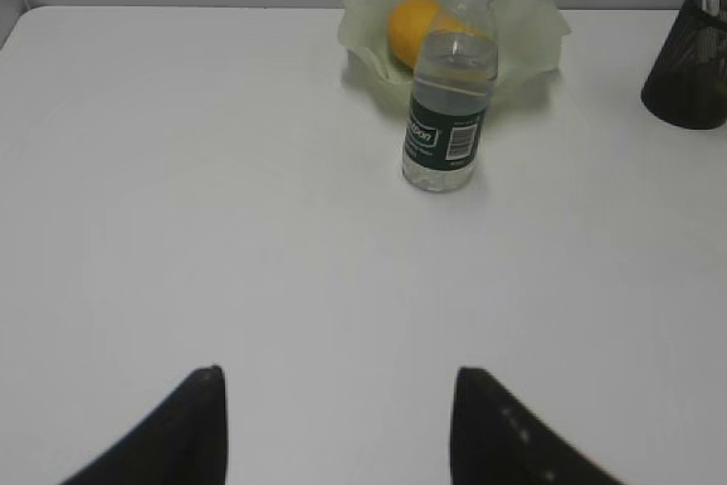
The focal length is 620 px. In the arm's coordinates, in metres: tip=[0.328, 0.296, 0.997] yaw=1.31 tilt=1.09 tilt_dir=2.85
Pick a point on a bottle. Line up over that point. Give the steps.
Bottle: at (457, 63)
Spot straight below the gripper: below the picture
Gap right in the picture ~ 0.092 m
Gap up in the picture ~ 0.318 m
Picture right, in the arm's axes = (cos(yaw), sin(yaw)) = (cos(1.31), sin(1.31)) = (0.258, 0.966)
Picture up, in the arm's axes = (-sin(yaw), cos(yaw)) = (-0.966, 0.258)
Move = gap right * picture right + gap up * picture up = 0.092 * (0.258, 0.966) + 0.318 * (-0.966, 0.258) = (-0.283, 0.171) m
Target = tip + move = (0.328, 0.296) + (-0.283, 0.171) = (0.045, 0.467) m
Distance to move = sqrt((-0.283)**2 + 0.171**2) = 0.331 m
Already lined up (within 0.02 m)? 0.331 >= 0.02, so no
